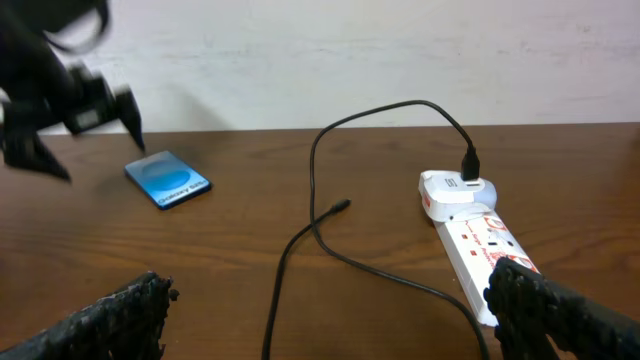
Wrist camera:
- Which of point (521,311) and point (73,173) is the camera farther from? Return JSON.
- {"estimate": "point (73,173)"}
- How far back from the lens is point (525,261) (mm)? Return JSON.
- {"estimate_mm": 286}
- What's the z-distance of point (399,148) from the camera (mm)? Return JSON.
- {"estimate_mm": 524}
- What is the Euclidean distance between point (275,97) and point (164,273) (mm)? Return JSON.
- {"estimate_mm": 364}
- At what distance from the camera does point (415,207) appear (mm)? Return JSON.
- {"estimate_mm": 396}
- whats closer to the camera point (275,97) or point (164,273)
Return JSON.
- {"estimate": "point (164,273)"}
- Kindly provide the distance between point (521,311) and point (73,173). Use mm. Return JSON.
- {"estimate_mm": 607}
